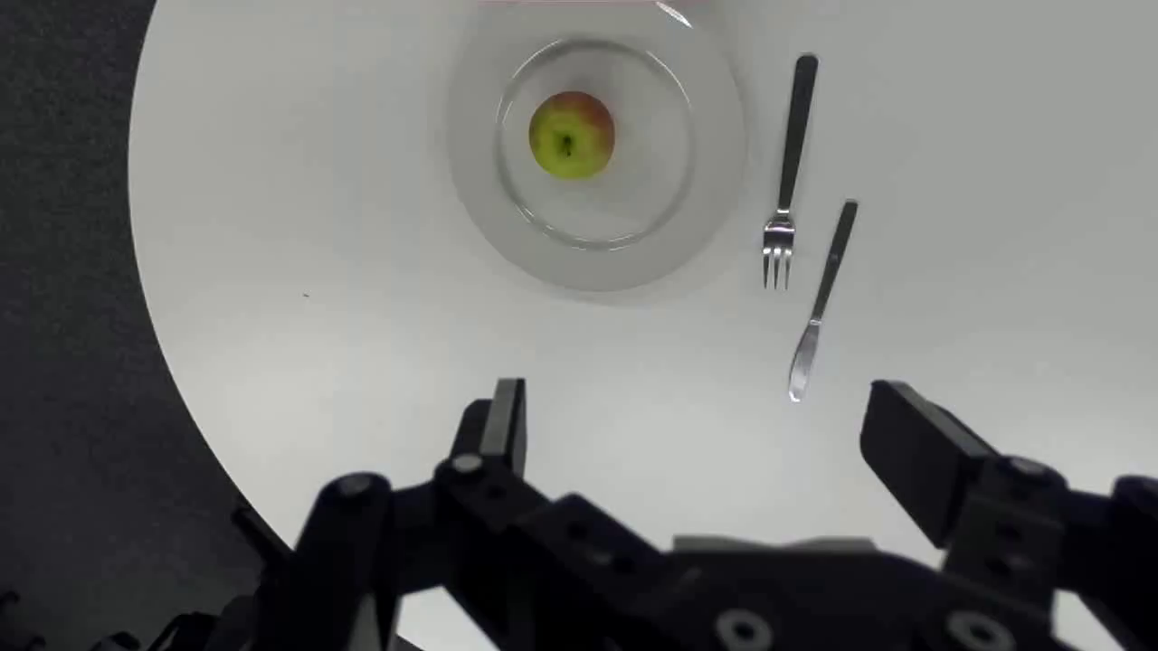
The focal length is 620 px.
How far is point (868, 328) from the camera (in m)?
0.568
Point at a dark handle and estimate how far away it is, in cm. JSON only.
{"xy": [806, 64], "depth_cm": 47.7}
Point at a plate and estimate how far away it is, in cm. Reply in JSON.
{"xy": [604, 231], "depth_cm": 56.9}
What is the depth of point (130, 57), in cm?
136.8
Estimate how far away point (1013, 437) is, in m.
0.588
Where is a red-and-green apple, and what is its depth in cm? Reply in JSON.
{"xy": [573, 125], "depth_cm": 46.7}
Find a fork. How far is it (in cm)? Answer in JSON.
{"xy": [782, 227], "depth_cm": 53.8}
